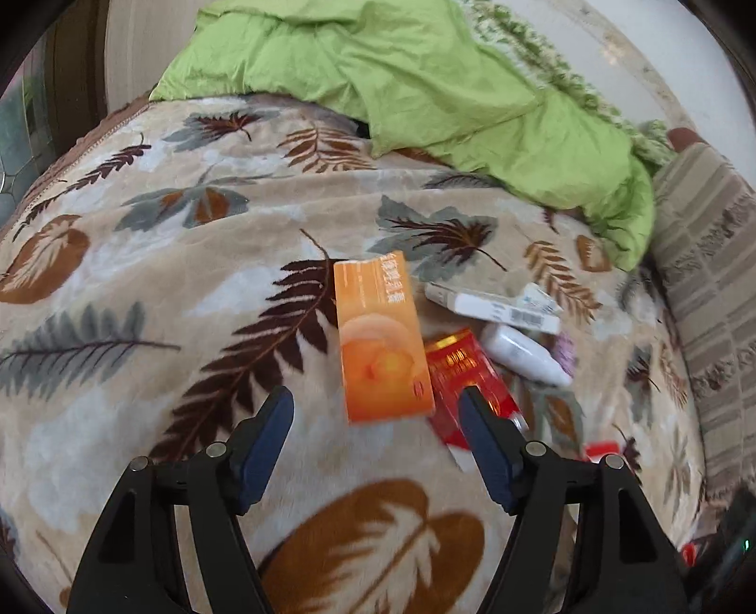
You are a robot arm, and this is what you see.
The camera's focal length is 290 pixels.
**Does the orange box located at (x=380, y=344) measure more than 6.4 cm in width?**
no

**where is the orange box located at (x=380, y=344) relative to the red foil packet located at (x=460, y=366) in camera left/right, up/down, forward/back terms?**
left 5 cm, up 2 cm, back 3 cm

